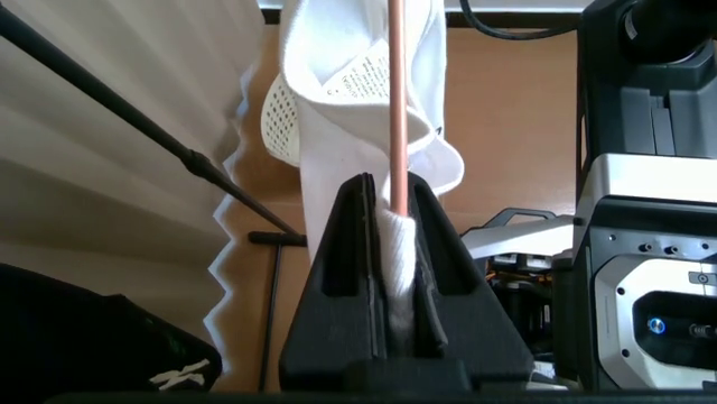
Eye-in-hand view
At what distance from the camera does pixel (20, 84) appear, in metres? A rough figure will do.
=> The camera is 0.56m from pixel (20, 84).
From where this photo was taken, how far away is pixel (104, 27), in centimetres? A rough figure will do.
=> 68cm from the camera.
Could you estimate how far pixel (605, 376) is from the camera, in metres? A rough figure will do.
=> The camera is 0.37m from pixel (605, 376).
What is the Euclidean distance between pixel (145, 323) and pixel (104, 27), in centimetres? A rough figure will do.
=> Just about 57cm.
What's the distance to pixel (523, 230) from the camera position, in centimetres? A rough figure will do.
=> Pixel (523, 230) sits about 96cm away.
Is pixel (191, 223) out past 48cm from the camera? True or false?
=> True.
